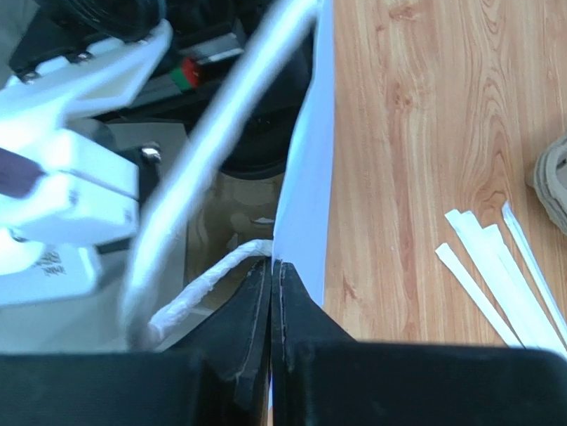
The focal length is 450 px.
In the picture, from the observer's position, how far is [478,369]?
3.3cm

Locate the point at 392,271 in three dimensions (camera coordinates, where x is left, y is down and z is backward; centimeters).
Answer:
(-10.6, 5.7, -44.5)

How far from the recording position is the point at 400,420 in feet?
0.101

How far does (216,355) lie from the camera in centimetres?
7.4

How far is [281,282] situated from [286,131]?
0.125 m

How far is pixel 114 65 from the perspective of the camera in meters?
0.115

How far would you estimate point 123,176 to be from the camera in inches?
3.37

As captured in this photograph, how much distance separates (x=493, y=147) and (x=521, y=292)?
149mm

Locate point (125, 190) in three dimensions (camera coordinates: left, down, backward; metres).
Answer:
(0.030, -0.004, -0.085)

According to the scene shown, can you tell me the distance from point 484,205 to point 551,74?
0.163m

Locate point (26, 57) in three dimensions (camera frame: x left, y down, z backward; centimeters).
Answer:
(8.1, -4.9, -14.0)

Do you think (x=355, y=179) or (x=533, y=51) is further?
(x=533, y=51)

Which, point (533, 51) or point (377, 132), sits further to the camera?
point (533, 51)

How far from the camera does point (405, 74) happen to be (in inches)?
18.09

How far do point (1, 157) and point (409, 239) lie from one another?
1.371 ft

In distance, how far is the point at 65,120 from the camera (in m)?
0.093

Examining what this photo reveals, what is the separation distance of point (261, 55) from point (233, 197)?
28.1 cm

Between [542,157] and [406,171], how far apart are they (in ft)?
0.399

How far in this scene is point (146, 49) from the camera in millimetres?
120

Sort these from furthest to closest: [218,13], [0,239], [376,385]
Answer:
[218,13], [0,239], [376,385]

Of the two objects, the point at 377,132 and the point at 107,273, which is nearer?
the point at 107,273

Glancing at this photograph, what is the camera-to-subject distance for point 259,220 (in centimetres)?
41.1

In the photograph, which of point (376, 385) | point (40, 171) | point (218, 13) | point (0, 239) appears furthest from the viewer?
point (218, 13)
